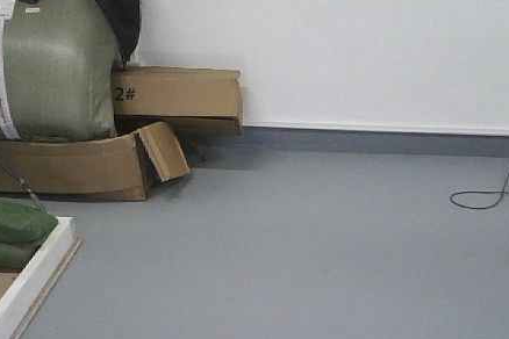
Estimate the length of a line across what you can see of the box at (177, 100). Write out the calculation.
Actual size ≈ 25.1 cm
Endpoints: (176, 131), (179, 69)
Size in pixels = √((179 − 176)² + (131 − 69)²) = 62 px
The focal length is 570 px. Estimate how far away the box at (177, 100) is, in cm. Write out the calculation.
Distance = focal length × actual size / size in pixels = 570 × 25.1 / 62 = 230.8 cm
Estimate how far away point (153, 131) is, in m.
2.147
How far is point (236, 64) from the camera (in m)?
2.443
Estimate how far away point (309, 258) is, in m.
1.850
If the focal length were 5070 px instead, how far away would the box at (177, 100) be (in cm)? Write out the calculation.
Distance = focal length × actual size / size in pixels = 5070 × 25.1 / 62 = 2052.5 cm
